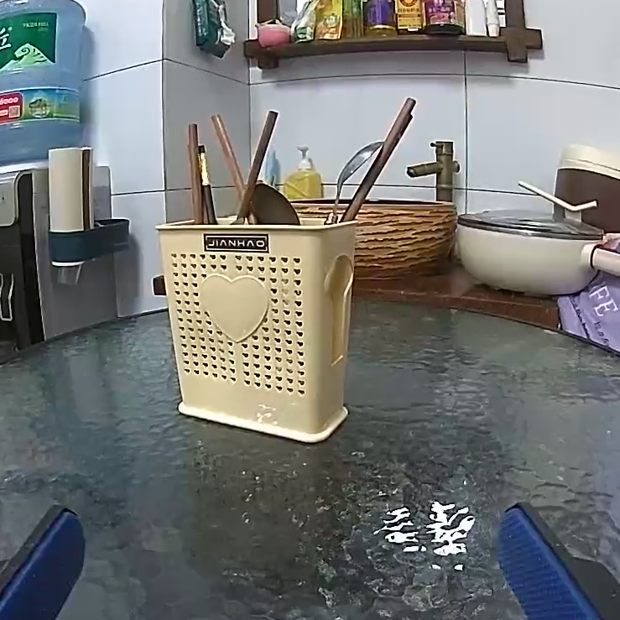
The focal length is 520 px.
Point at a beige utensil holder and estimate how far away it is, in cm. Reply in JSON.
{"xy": [257, 299], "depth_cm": 35.6}
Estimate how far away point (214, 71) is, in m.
1.145
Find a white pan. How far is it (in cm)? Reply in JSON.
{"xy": [509, 250], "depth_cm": 79.0}
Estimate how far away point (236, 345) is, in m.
0.380
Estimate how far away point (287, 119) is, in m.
1.308
